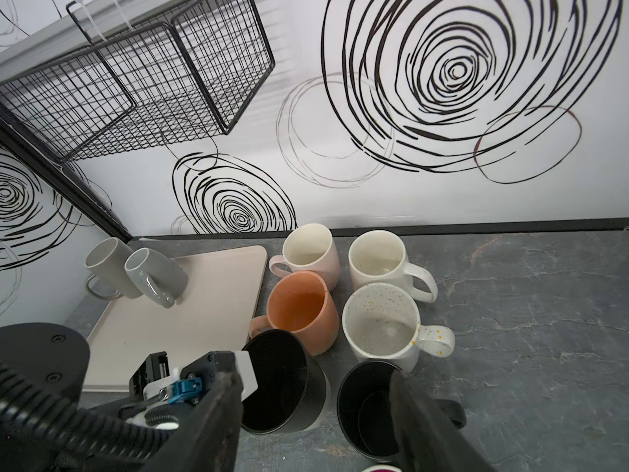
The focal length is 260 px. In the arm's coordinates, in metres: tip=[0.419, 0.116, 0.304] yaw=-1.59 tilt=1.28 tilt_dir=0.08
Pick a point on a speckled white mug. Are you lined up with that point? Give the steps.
Speckled white mug: at (380, 322)
Where the gripper would land if lowered straight down: (380, 465)
Gap right in the picture: about 0.019 m
Gap up in the picture: about 0.159 m
Picture right, in the arm's axes = (cos(yaw), sin(yaw)) = (cos(-1.59), sin(-1.59)) = (-0.019, -1.000)
Picture up, in the arm's axes = (-sin(yaw), cos(yaw)) = (1.000, -0.019)
Move = gap right * picture right + gap up * picture up = 0.019 * (-0.019, -1.000) + 0.159 * (1.000, -0.019) = (0.159, -0.022) m
Target = tip + move = (0.419, 0.116) + (0.159, -0.022) = (0.578, 0.094) m
Distance to move = sqrt(0.159^2 + (-0.022)^2) = 0.161 m
Lined up (within 0.02 m)? 0.161 >= 0.02, so no
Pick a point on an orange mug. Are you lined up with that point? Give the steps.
Orange mug: at (301, 313)
Where the gripper would land if lowered straight down: (380, 465)
Gap right in the picture: about -0.102 m
Gap up in the picture: about 0.189 m
Picture right, in the arm's axes = (cos(yaw), sin(yaw)) = (cos(-1.59), sin(-1.59)) = (-0.019, -1.000)
Picture up, in the arm's axes = (-sin(yaw), cos(yaw)) = (1.000, -0.019)
Move = gap right * picture right + gap up * picture up = -0.102 * (-0.019, -1.000) + 0.189 * (1.000, -0.019) = (0.191, 0.098) m
Target = tip + move = (0.419, 0.116) + (0.191, 0.098) = (0.610, 0.214) m
Distance to move = sqrt(0.191^2 + 0.098^2) = 0.215 m
Lined up (within 0.02 m)? 0.215 >= 0.02, so no
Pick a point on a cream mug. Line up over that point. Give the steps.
Cream mug: at (376, 257)
Where the gripper would land if lowered straight down: (380, 465)
Gap right in the picture: about 0.031 m
Gap up in the picture: about 0.239 m
Picture right, in the arm's axes = (cos(yaw), sin(yaw)) = (cos(-1.59), sin(-1.59)) = (-0.019, -1.000)
Picture up, in the arm's axes = (-sin(yaw), cos(yaw)) = (1.000, -0.019)
Move = gap right * picture right + gap up * picture up = 0.031 * (-0.019, -1.000) + 0.239 * (1.000, -0.019) = (0.238, -0.036) m
Target = tip + move = (0.419, 0.116) + (0.238, -0.036) = (0.657, 0.080) m
Distance to move = sqrt(0.238^2 + (-0.036)^2) = 0.241 m
Lined up before the move (within 0.02 m)? 0.241 >= 0.02, so no
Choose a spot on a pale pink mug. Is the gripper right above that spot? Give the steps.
Pale pink mug: at (309, 251)
Where the gripper would land if lowered straight down: (380, 465)
Gap right in the picture: about -0.075 m
Gap up in the picture: about 0.271 m
Picture right, in the arm's axes = (cos(yaw), sin(yaw)) = (cos(-1.59), sin(-1.59)) = (-0.019, -1.000)
Picture up, in the arm's axes = (-sin(yaw), cos(yaw)) = (1.000, -0.019)
Move = gap right * picture right + gap up * picture up = -0.075 * (-0.019, -1.000) + 0.271 * (1.000, -0.019) = (0.272, 0.070) m
Target = tip + move = (0.419, 0.116) + (0.272, 0.070) = (0.691, 0.186) m
Distance to move = sqrt(0.272^2 + 0.070^2) = 0.281 m
Lined up (within 0.02 m)? 0.281 >= 0.02, so no
